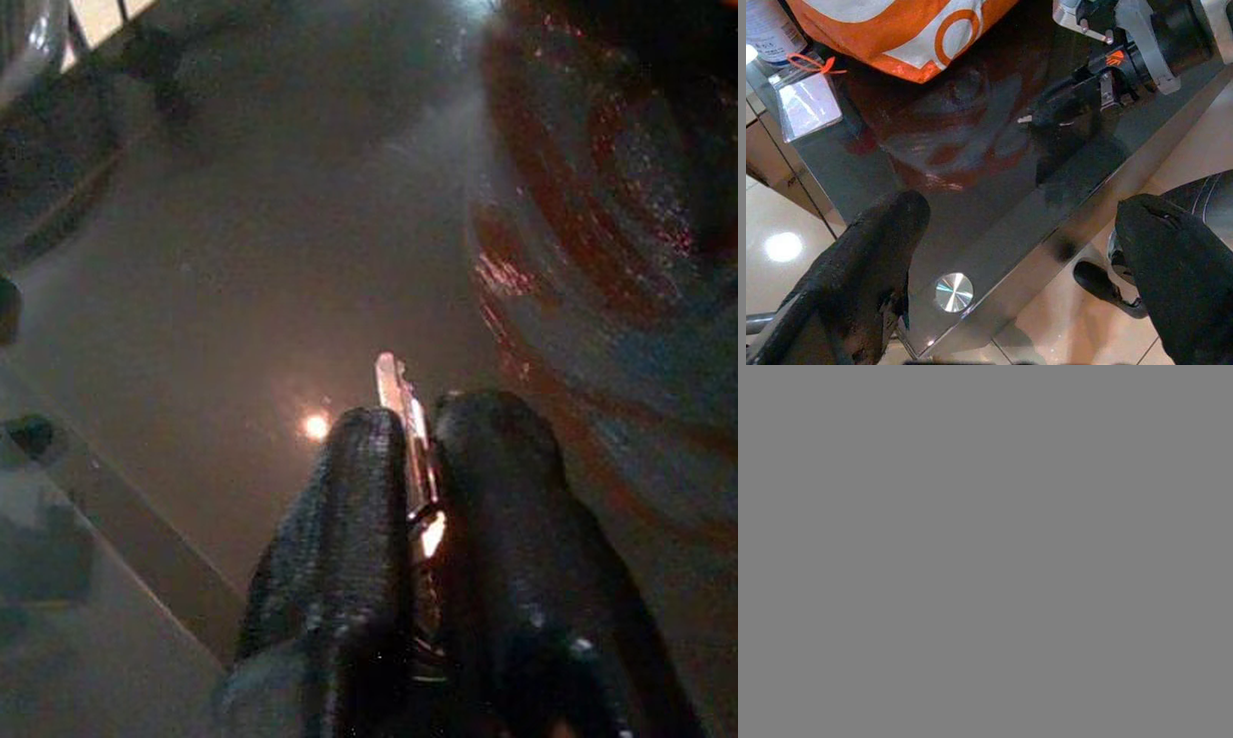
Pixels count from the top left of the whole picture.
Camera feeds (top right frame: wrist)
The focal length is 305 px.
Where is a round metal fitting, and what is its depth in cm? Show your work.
Location: (954, 291)
Edge pixels: (954, 273), (954, 312)
Size in the image = 312 - 273 = 39 px
Actual size ≈ 2.7 cm
Distance = focal length * actual size / size in the image = 305 * 2.7 / 39 = 21.1 cm
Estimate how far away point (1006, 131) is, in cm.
28.1
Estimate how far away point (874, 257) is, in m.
0.07
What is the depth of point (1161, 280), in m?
0.08
